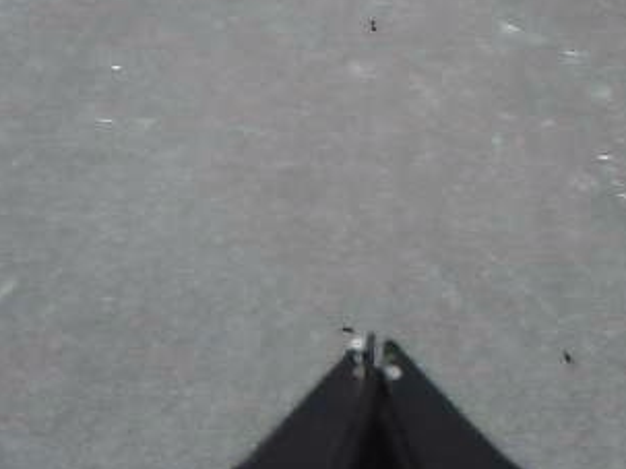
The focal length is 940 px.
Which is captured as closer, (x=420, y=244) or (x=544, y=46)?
(x=420, y=244)

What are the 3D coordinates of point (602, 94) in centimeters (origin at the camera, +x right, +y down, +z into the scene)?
(14.1, -6.8, 44.6)

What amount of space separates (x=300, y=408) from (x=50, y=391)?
0.618 ft

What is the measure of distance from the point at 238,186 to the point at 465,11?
21.5 cm

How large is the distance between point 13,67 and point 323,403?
0.368 m

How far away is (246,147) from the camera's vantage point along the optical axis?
1.281 feet

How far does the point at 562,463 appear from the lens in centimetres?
26.5

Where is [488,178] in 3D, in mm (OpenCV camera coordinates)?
(72, -23, 380)

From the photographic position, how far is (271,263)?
13.04 inches

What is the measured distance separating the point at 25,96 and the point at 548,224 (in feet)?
0.758

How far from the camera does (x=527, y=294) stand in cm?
32.3

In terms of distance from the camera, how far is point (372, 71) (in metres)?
0.452

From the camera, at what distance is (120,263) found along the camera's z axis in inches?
12.91

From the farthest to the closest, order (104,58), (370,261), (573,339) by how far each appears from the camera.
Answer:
1. (104,58)
2. (370,261)
3. (573,339)

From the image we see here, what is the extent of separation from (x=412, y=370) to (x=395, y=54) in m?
0.367

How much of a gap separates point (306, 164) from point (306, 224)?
1.61 inches

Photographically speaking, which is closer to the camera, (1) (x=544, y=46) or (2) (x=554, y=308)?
(2) (x=554, y=308)

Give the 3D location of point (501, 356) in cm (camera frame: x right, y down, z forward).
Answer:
(6.0, 3.9, 29.8)

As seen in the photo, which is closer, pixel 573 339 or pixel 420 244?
pixel 573 339

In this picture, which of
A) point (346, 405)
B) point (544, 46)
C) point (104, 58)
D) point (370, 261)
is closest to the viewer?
point (346, 405)

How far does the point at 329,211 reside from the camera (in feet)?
1.174

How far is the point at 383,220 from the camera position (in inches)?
13.96

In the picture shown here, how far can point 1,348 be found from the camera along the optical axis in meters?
0.294
